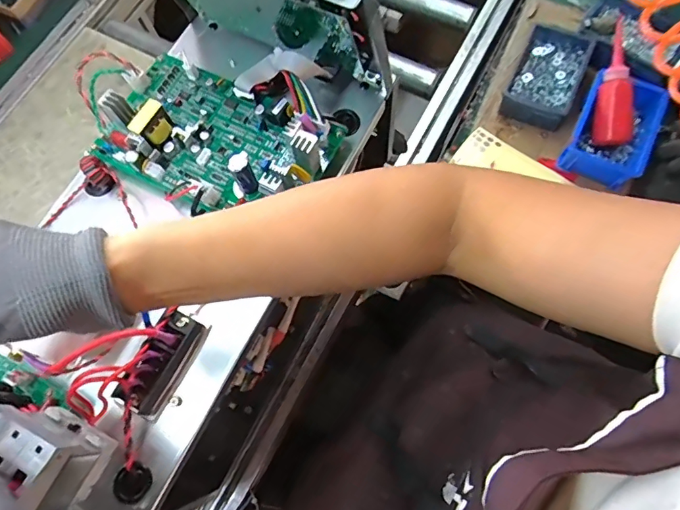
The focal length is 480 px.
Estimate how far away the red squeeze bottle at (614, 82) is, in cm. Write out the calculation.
Edge pixels: (620, 16), (620, 145)
Real size ≈ 18.0 cm
Size in pixels = 145 - 16 = 129 px
Depth = focal length * real size / size in pixels = 480 * 18.0 / 129 = 67.0 cm
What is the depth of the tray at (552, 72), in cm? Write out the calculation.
Edge pixels: (564, 31), (528, 124)
Real size ≈ 14.9 cm
Size in pixels = sqrt((564 - 528)^2 + (124 - 31)^2) = 100 px
Depth = focal length * real size / size in pixels = 480 * 14.9 / 100 = 71.5 cm
